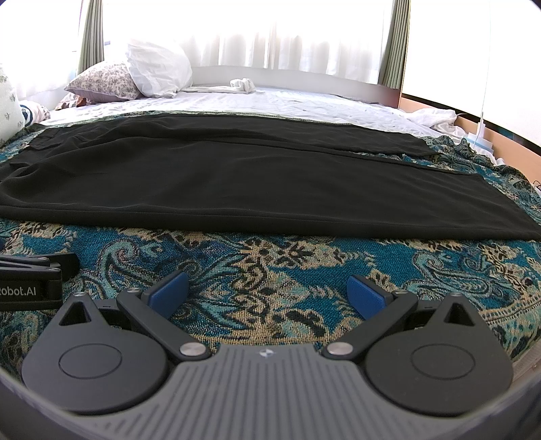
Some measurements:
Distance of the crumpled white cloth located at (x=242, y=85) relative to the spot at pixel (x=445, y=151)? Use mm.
about 1009 mm
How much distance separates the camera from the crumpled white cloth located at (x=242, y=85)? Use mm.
about 1176 mm
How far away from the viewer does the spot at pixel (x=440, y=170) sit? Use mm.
about 373 mm
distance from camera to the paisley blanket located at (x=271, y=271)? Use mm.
about 154 mm
